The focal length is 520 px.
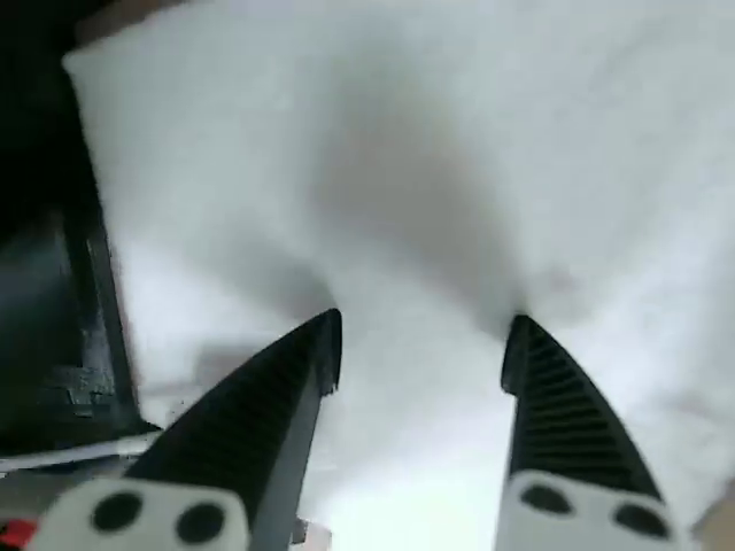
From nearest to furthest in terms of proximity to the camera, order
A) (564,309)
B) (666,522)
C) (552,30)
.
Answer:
(666,522), (552,30), (564,309)

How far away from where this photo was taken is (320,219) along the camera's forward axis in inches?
4.96

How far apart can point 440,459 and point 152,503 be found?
0.101 meters

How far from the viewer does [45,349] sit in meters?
0.139

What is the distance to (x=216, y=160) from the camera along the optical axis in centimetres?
12.0

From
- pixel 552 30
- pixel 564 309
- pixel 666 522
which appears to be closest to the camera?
pixel 666 522

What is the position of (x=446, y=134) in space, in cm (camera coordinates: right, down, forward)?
(1.5, -3.1, 11.4)

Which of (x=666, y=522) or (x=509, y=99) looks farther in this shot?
(x=509, y=99)

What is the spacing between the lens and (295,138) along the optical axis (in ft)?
0.384

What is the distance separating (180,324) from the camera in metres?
0.142

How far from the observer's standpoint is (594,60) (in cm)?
10.5

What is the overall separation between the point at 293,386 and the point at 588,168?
0.080 metres

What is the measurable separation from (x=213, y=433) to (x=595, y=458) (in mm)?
67

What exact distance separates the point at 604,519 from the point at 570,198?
71 millimetres

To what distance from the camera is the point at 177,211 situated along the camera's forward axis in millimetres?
127

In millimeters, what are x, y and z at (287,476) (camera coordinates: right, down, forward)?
(-17, 39, 100)

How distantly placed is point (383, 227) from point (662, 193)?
0.209 ft

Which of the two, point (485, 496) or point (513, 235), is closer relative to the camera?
point (513, 235)

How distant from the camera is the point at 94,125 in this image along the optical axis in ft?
0.386

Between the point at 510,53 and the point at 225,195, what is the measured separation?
7.1 centimetres

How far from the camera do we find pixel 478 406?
149 millimetres

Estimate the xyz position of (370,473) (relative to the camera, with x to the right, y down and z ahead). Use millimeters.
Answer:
(-3, 62, 164)

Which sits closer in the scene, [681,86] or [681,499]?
[681,86]
